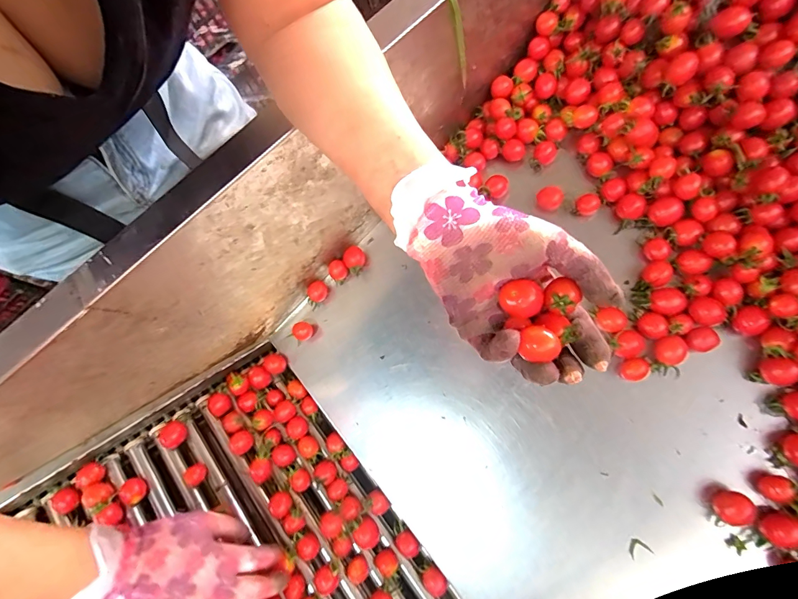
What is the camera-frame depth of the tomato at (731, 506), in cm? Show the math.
Edges: (711, 507), (757, 508)
Real span across the view ≈ 4.4 cm
Span in the image = √((757 − 711)² + (508 − 507)²) = 46 px
Focal length ≈ 390 px
Distance from the camera = focal length × real span / span in the image = 390 × 4.4 / 46 = 37.3 cm
